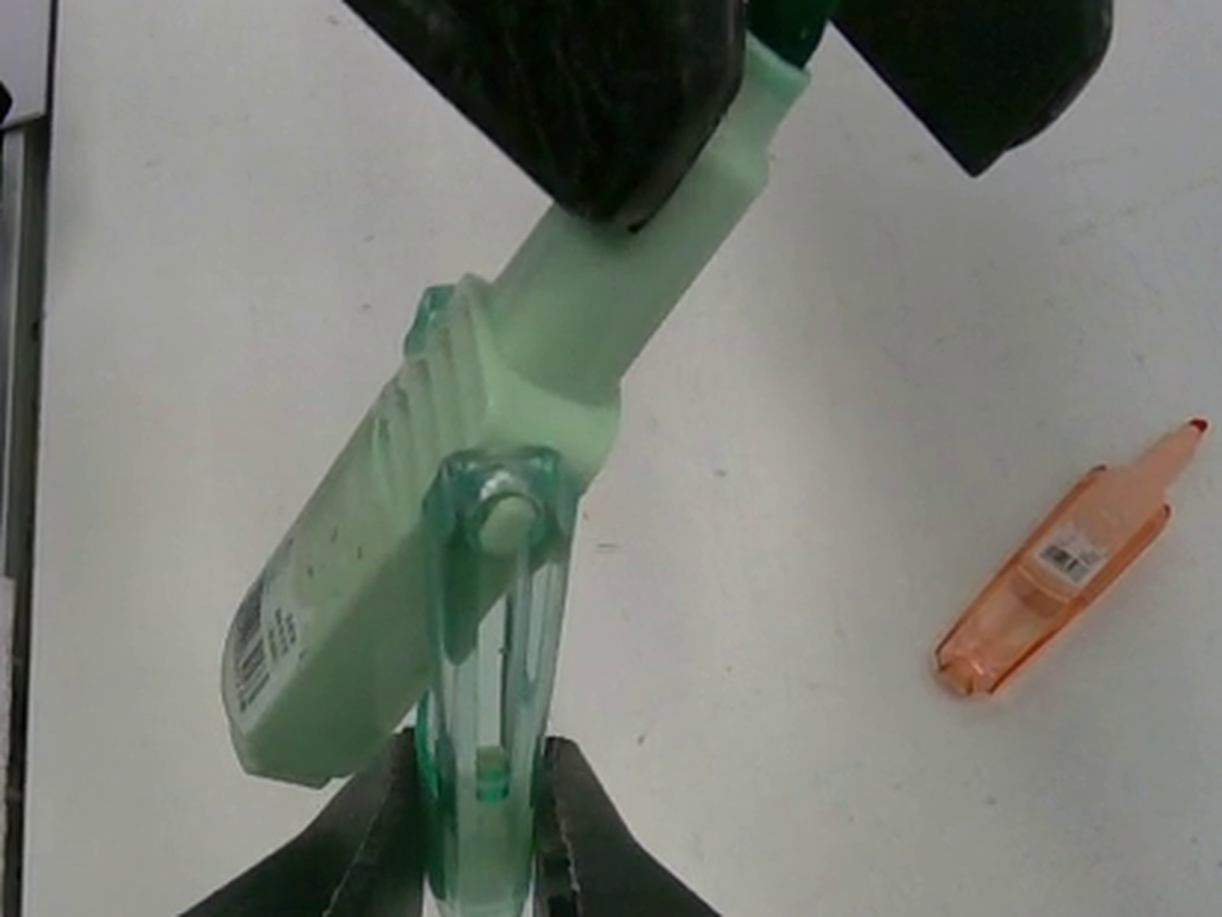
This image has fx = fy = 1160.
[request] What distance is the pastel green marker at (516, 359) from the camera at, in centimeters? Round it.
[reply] About 9 centimeters
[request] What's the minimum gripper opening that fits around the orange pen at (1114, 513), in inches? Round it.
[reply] About 1 inch
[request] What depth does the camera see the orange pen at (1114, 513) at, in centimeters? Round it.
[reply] About 34 centimeters
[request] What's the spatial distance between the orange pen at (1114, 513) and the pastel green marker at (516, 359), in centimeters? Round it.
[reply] About 30 centimeters
